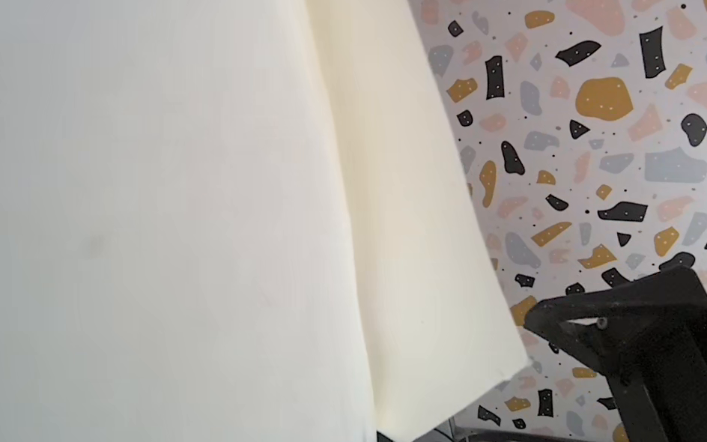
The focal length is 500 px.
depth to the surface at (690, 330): 8.7 in.
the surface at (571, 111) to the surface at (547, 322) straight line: 19.8 in.
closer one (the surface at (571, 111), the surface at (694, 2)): The surface at (694, 2).
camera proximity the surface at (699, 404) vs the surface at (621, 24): The surface at (699, 404).
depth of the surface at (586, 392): 30.9 in.
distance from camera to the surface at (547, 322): 8.1 in.
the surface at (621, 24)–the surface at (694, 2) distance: 2.9 in.
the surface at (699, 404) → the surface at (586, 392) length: 24.9 in.
